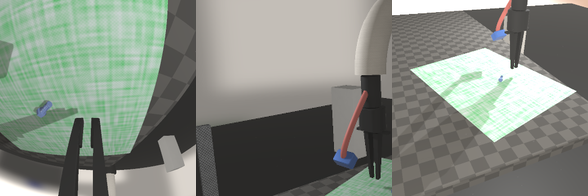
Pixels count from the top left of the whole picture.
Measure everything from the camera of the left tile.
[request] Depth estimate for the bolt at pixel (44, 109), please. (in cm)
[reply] 12.9 centimetres, roughly.
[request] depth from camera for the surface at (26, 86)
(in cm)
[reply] It's about 11.6 centimetres away.
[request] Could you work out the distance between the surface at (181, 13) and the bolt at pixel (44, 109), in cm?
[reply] About 18.4 centimetres apart.
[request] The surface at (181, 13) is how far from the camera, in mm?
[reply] I'd estimate 60 millimetres.
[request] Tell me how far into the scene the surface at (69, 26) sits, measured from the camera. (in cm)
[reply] About 7.7 centimetres.
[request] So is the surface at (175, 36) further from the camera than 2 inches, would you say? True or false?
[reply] true
